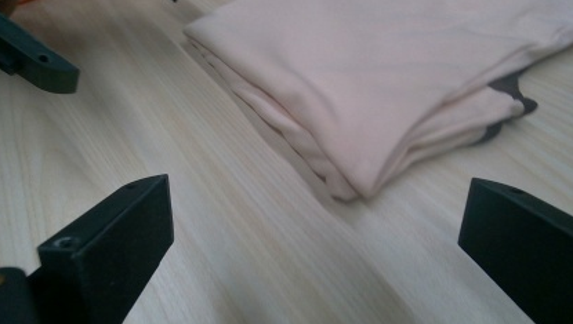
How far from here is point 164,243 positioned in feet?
0.259

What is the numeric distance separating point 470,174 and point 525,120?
5.3 centimetres

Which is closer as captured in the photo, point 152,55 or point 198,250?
point 198,250

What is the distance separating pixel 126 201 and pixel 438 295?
0.115 m

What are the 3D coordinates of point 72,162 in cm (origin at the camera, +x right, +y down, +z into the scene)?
(-11.2, 0.0, 15.6)

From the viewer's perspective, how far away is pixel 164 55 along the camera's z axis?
0.204m

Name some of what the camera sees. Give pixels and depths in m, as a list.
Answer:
- stacked folds (379, 86): 0.176 m

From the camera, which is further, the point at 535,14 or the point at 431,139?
the point at 535,14

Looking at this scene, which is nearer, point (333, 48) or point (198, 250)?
point (198, 250)

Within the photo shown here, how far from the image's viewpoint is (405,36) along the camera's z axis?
0.206 m

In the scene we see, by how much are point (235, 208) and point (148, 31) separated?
16.5 centimetres

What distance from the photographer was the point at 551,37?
0.201 meters

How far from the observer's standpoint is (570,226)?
0.061 m

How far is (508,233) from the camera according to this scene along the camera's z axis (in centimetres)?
7.2

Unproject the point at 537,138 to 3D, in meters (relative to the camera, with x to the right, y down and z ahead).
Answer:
(0.131, -0.012, 0.155)

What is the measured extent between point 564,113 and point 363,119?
0.111m

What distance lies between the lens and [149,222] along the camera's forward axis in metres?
0.072

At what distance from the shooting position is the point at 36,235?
134mm
